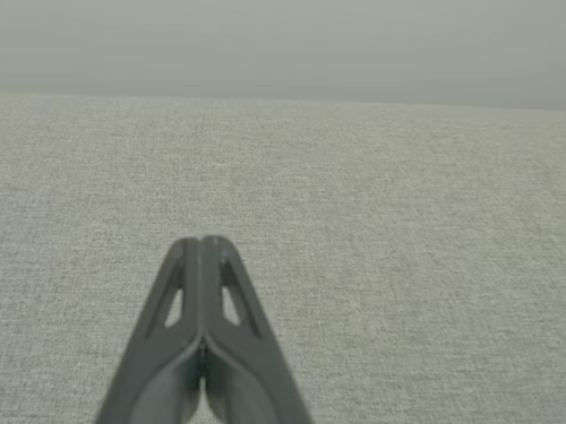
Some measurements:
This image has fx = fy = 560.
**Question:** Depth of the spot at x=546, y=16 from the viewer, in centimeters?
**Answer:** About 64.6 cm from the camera.

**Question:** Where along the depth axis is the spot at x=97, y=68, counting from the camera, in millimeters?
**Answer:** The camera is 652 mm from the spot at x=97, y=68.

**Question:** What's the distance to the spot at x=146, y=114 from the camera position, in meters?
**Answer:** 0.404 m from the camera.

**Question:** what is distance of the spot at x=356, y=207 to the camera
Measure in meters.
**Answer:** 0.326 m, roughly.

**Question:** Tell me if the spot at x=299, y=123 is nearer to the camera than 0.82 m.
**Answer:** Yep

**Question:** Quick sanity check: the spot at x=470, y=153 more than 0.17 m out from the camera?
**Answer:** Yep

